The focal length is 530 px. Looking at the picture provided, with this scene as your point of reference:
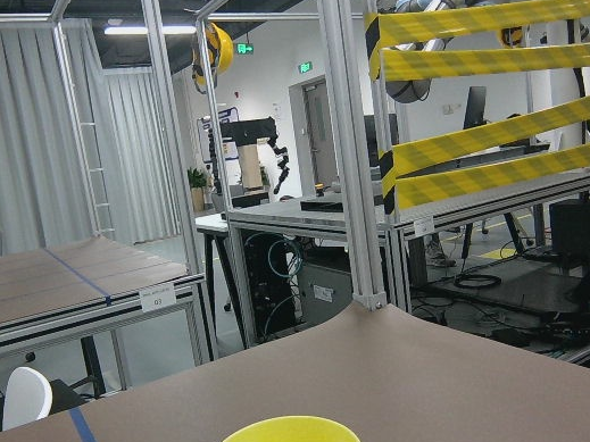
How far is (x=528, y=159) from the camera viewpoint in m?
1.941

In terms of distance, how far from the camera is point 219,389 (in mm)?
537

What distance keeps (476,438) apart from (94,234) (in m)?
2.110

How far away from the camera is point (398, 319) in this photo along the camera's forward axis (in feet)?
2.189

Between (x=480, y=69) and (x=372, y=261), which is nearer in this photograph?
(x=372, y=261)

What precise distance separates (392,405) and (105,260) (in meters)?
1.320

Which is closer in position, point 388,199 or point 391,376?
point 391,376

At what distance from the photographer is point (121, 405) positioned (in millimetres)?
526

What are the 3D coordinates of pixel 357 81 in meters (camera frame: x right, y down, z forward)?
(0.079, -0.176, 0.675)

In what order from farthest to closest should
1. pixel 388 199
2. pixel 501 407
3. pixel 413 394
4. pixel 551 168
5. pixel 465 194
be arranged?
1. pixel 551 168
2. pixel 465 194
3. pixel 388 199
4. pixel 413 394
5. pixel 501 407

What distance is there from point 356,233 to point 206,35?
208.4 centimetres

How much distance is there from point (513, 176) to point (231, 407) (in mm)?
1662

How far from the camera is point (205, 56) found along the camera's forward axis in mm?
2455

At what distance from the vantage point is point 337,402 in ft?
1.586

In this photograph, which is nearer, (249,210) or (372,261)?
(372,261)

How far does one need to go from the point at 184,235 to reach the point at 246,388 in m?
0.739

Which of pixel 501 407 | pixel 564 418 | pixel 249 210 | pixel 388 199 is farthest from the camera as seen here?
pixel 249 210

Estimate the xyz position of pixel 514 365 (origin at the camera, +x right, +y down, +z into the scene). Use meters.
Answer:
(0.211, 0.139, 0.515)

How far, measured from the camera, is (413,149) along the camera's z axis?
1637 mm

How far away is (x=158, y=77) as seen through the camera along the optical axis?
3.895 ft

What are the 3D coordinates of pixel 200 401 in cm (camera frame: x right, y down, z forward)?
(-9.4, 17.9, 51.6)

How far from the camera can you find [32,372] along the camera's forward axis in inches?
33.43

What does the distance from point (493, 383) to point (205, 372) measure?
29.8 centimetres
